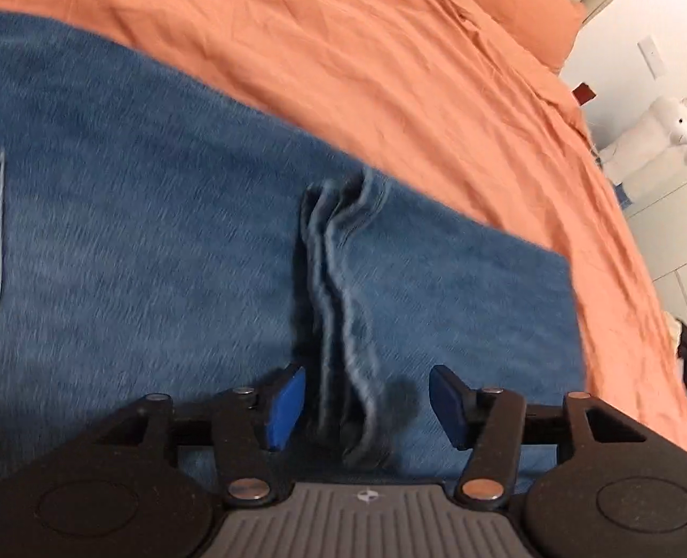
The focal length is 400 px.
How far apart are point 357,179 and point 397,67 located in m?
0.215

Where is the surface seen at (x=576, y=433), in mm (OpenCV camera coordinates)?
(50, 34, 72)

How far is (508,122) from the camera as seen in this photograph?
496 millimetres

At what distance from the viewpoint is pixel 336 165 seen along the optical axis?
22.6cm

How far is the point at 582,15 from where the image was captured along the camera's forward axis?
961 millimetres

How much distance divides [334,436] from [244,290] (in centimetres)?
7.1

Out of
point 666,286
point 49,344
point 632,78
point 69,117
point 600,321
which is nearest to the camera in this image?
point 49,344

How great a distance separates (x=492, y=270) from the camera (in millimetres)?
269

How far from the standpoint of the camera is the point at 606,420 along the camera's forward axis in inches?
3.01

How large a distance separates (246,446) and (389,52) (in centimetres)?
39.5

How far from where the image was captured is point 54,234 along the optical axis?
0.122 m

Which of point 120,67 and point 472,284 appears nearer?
point 120,67

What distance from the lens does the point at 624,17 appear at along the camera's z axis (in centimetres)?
112.2

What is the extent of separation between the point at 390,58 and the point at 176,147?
27.2cm

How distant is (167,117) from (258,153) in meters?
0.052

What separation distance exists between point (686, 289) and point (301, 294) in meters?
2.400

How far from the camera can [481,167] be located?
1.202 ft

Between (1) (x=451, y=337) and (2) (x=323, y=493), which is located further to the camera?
(1) (x=451, y=337)

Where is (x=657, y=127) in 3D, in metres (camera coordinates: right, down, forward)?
(1.401, -0.689, 1.279)

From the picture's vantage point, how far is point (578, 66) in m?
1.353

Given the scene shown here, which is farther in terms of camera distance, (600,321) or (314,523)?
(600,321)

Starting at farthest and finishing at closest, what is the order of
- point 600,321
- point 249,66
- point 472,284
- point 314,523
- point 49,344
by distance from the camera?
point 600,321, point 472,284, point 249,66, point 49,344, point 314,523

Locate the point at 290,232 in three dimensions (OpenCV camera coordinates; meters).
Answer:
(-0.026, -0.023, 0.195)
